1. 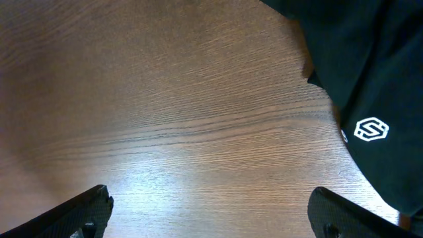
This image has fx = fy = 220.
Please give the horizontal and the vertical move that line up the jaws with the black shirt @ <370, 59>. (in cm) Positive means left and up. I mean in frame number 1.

[-11.5, +4.6]

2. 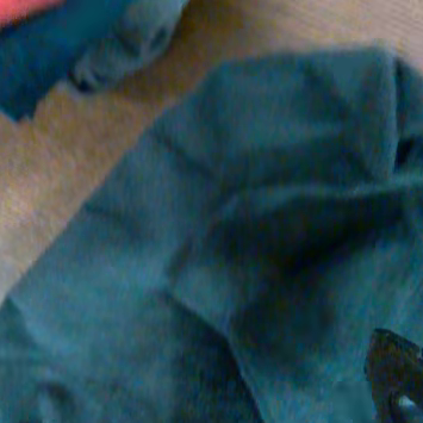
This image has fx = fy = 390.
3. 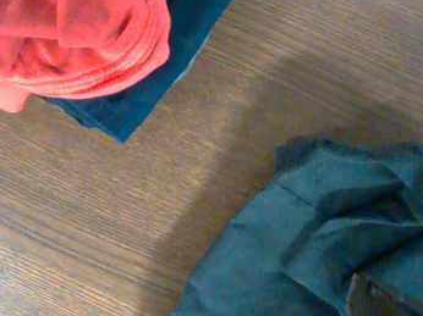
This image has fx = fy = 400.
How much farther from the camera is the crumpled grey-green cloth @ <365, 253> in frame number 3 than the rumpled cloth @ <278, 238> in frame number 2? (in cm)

8.6

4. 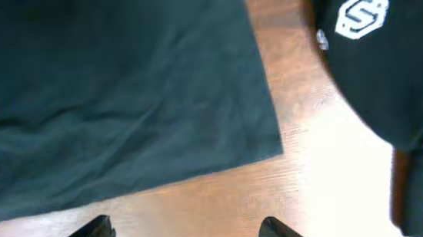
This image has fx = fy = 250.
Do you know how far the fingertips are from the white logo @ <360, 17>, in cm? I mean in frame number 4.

15.0

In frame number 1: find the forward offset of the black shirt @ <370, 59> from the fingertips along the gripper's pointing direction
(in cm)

8.5

